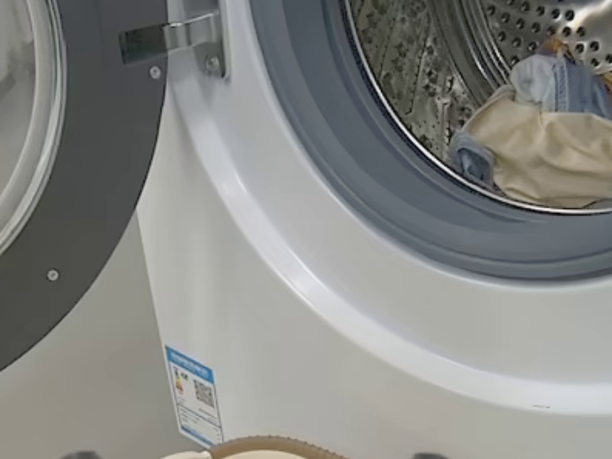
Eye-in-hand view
depth at point (34, 358) = 89.4 centimeters.
relative depth point (228, 428) wrt point (97, 210) = 17.2 centimeters.
deeper object, point (221, 376) vs the clothes at (560, 148) = Point (221, 376).
lens-to-point (13, 450) distance = 73.9 centimeters.
distance point (13, 450) to the clothes at (560, 148) = 58.8 centimeters.
